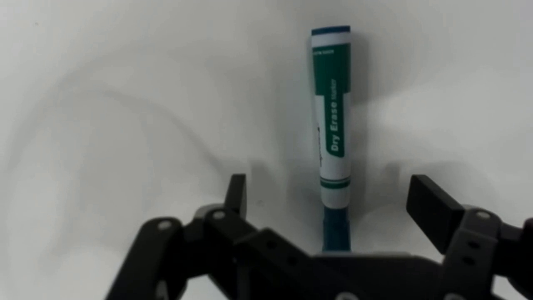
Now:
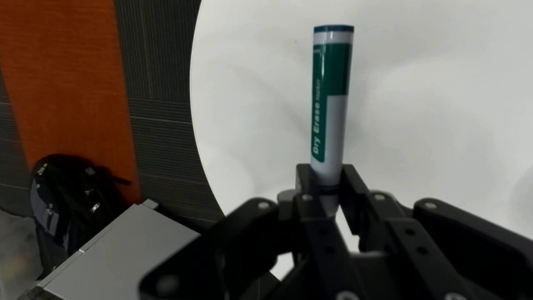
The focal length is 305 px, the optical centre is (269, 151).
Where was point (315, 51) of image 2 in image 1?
moved
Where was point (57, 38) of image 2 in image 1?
out of view
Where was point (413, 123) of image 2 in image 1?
[93, 277]
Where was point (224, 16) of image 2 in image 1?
out of view
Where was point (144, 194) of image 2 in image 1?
out of view
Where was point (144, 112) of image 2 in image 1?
out of view
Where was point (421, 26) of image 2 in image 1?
[73, 161]
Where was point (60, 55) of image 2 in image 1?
out of view
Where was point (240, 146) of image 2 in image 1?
out of view
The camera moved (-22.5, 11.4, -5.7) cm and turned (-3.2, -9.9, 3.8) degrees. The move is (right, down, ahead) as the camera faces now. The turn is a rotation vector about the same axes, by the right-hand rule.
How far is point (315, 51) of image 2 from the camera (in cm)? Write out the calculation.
In image 1: it moved, so can't triangulate
Estimated depth ~ 13.9 cm
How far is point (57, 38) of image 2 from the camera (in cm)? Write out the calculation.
In image 1: out of view, so can't triangulate
Estimated depth ~ 121.2 cm
